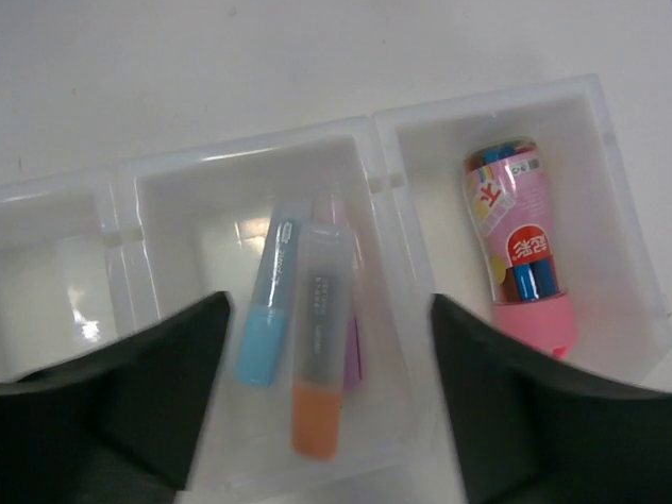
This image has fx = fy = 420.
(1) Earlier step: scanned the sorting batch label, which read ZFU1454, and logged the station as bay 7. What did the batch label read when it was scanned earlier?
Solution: ZFU1454
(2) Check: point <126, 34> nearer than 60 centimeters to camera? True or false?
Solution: true
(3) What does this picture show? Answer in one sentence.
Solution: A dark gripper is above a row of pale plastic trays on a white surface, with several pens or markers in the middle tray and a pink labelled container in the right one.
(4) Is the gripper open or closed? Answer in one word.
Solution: Open
